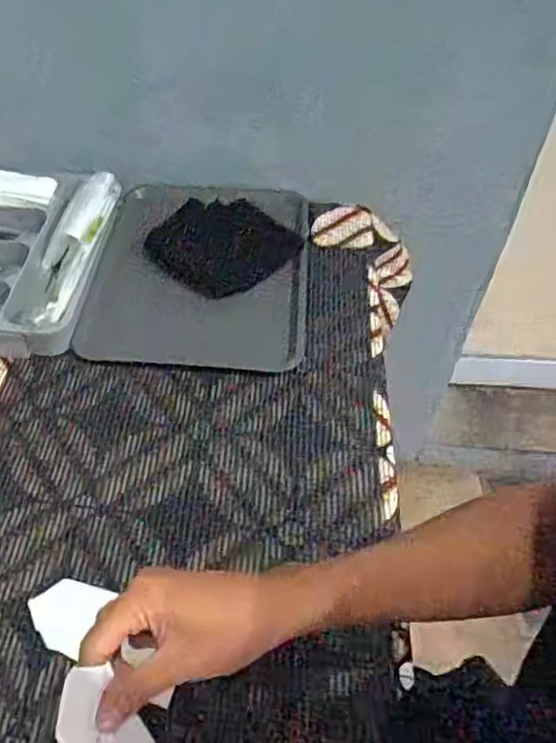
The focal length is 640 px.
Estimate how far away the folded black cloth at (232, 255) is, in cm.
91.5
